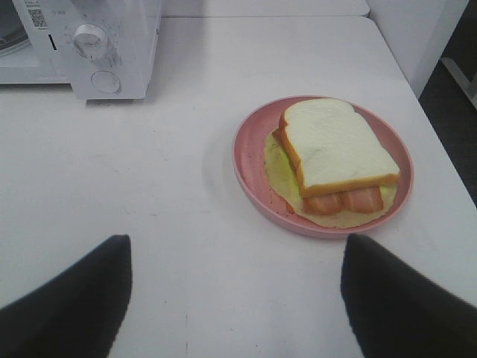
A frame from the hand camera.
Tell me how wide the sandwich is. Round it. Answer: approx. 13cm
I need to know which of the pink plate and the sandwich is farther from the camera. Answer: the pink plate
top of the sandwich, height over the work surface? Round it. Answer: approx. 5cm
